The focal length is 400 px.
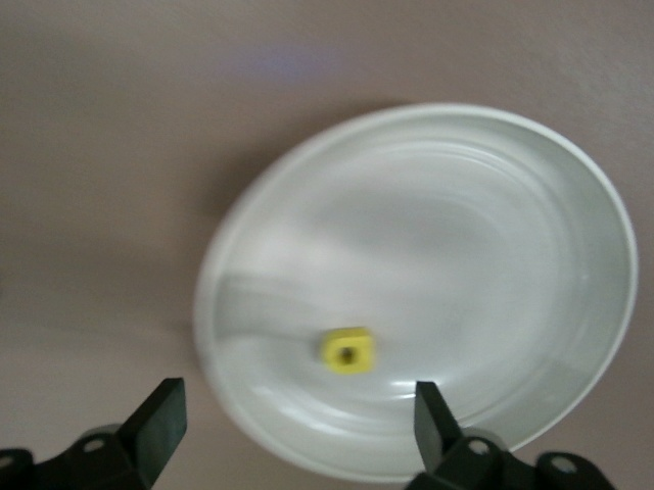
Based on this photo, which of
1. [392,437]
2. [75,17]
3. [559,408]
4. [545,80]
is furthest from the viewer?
[392,437]

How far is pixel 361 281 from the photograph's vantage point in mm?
193

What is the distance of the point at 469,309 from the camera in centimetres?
20.4

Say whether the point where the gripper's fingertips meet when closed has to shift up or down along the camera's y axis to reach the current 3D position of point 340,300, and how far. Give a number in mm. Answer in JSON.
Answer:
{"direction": "up", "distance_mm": 33}

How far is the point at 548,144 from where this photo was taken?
0.516ft

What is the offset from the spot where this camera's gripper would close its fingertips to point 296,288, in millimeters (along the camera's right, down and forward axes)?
(-5, -40, 28)

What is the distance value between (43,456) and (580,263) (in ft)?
1.028

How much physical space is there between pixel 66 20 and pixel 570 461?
0.708ft

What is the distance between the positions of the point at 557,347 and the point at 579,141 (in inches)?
4.16

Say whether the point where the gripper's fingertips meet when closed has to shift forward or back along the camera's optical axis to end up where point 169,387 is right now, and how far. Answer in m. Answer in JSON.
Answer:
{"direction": "back", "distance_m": 0.025}

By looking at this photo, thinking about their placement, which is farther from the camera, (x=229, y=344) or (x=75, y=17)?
(x=229, y=344)

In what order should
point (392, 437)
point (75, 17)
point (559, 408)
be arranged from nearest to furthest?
point (75, 17) < point (559, 408) < point (392, 437)

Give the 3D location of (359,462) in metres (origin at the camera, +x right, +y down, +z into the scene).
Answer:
(0.017, 0.124, 0.225)

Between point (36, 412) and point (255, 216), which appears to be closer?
point (255, 216)

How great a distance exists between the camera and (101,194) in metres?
0.174

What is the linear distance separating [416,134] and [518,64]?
0.177 ft

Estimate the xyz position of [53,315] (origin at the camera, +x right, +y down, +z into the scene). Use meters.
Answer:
(-0.138, 0.035, 0.195)

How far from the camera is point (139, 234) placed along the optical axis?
182 millimetres

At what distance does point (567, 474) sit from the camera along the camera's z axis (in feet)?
0.304

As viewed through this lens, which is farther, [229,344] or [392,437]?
[392,437]

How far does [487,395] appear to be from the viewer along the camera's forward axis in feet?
0.729

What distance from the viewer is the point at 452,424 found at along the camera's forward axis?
0.383 feet

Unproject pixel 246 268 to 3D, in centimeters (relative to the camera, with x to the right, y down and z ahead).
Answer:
(-3.7, 1.0, 17.8)

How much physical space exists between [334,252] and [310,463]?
0.120 metres

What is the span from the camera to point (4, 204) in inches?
6.79

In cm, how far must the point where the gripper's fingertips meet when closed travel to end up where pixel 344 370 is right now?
4.4
